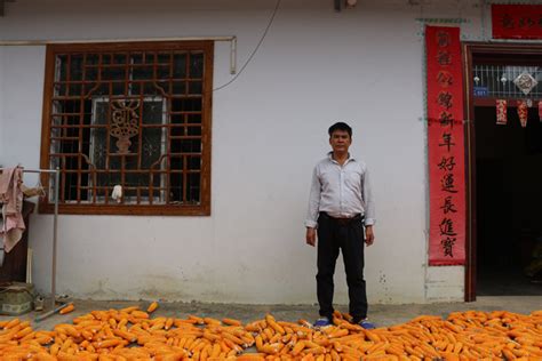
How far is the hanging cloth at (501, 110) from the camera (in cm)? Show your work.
Edges: (501, 99), (501, 124)
Physical size ≈ 29.1 cm
Size in the image = 124 − 99 = 25 px
Focal length ≈ 380 px
Depth = focal length × physical size / size in the image = 380 × 29.1 / 25 = 442.3 cm
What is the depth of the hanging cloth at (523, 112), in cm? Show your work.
Edges: (522, 100), (523, 127)
Physical size ≈ 30.5 cm
Size in the image = √((523 − 522)² + (127 − 100)²) = 27 px
Depth = focal length × physical size / size in the image = 380 × 30.5 / 27 = 429.3 cm
